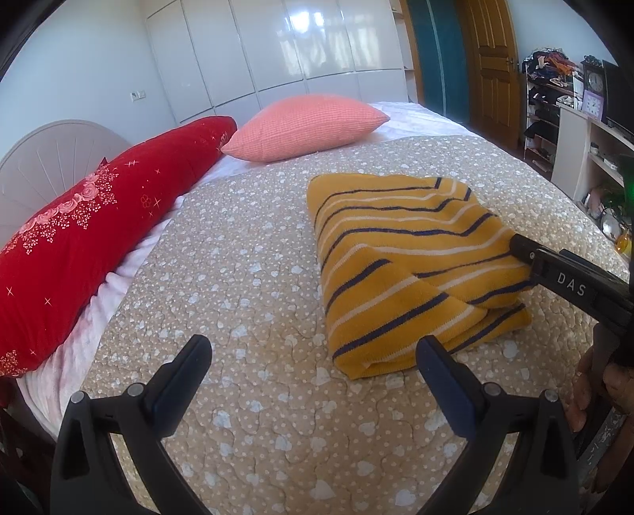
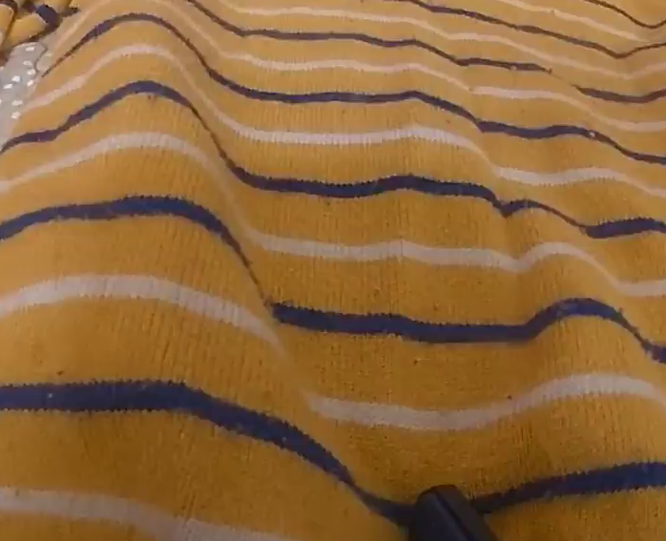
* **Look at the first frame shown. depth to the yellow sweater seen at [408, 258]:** 178 millimeters
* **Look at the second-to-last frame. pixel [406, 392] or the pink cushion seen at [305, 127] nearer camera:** Pixel [406, 392]
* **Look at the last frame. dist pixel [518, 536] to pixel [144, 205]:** 93 millimeters
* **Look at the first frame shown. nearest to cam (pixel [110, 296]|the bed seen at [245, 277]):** The bed seen at [245, 277]
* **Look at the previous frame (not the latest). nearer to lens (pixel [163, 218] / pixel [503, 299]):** Pixel [503, 299]
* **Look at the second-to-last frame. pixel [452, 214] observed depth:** 208 millimeters
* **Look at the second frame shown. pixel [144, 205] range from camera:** 107 millimeters
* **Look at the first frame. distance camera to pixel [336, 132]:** 513 millimeters
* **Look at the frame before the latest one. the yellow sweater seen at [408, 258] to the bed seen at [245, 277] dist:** 195 millimeters
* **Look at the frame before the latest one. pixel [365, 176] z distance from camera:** 298 millimeters
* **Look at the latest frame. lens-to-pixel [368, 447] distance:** 106 millimeters
